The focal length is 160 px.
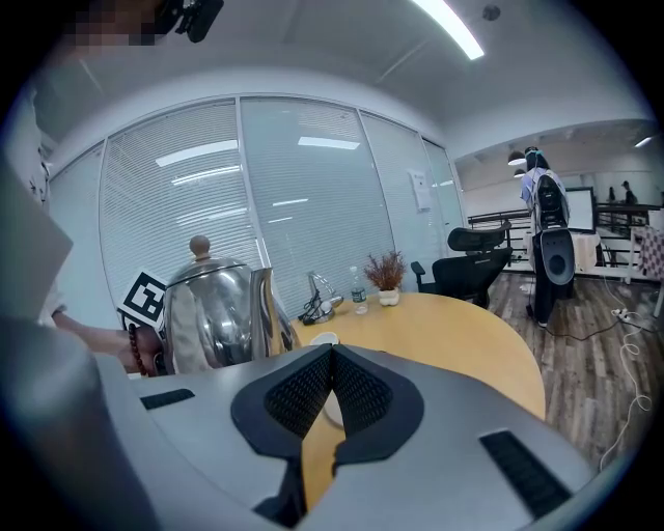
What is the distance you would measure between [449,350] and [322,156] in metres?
1.335

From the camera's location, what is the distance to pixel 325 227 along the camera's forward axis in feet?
3.497

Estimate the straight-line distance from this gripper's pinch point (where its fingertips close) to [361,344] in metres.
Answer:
0.470

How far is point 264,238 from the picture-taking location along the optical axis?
89.1cm

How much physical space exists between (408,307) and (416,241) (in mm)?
1130

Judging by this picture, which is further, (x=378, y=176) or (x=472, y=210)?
(x=472, y=210)

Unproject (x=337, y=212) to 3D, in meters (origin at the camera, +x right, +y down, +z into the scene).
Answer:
(0.035, -0.398, 1.106)

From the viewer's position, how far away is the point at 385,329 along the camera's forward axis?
559 millimetres

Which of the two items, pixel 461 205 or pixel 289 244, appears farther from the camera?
pixel 461 205

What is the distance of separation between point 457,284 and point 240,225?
133.1 centimetres

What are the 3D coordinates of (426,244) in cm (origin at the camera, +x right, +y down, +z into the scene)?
(108.4, -25.9, 164.4)

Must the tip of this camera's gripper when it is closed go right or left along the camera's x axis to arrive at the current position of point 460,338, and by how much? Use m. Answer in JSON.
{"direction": "right", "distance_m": 0.395}

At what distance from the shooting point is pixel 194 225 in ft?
2.290

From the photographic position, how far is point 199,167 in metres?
0.676

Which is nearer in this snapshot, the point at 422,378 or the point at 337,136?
the point at 422,378

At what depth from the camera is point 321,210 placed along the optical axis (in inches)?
41.24

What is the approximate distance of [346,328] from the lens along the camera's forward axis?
25.24 inches

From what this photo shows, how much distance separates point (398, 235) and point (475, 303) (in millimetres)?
860

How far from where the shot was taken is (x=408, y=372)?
6.8 centimetres

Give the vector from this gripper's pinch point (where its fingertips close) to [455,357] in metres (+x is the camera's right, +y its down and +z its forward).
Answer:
(0.337, 0.190, 0.215)

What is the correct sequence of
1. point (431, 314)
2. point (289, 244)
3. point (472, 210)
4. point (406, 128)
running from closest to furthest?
1. point (431, 314)
2. point (289, 244)
3. point (406, 128)
4. point (472, 210)

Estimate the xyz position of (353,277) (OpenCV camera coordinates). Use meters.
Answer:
(0.094, 0.050, 0.718)

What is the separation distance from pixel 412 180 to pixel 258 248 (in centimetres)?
170.6

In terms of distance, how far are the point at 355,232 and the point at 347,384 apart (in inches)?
45.43

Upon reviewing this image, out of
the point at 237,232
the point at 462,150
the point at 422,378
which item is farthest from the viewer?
the point at 462,150

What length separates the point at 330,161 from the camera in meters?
1.068

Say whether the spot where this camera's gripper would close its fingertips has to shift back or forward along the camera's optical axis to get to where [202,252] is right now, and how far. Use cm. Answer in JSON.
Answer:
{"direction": "forward", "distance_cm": 4.1}
